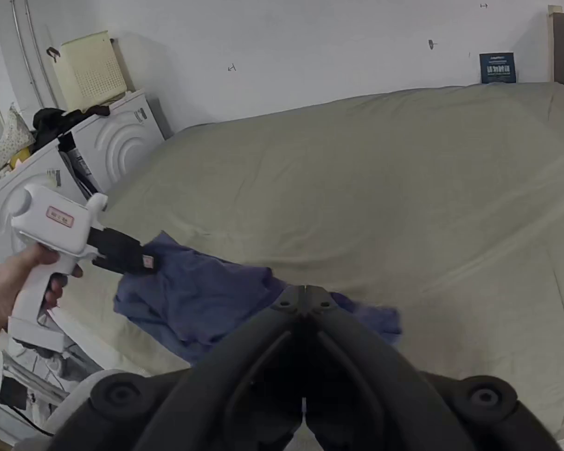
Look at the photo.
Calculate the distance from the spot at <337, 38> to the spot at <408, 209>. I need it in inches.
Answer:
Approximately 36.1in.
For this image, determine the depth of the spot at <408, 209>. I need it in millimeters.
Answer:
Approximately 432mm.
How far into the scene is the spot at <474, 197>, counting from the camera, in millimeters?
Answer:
Approximately 386mm.
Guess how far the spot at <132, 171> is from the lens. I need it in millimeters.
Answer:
Approximately 1146mm.
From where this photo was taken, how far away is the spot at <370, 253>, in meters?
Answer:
Approximately 0.397m.
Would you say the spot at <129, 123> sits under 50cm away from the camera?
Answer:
No.
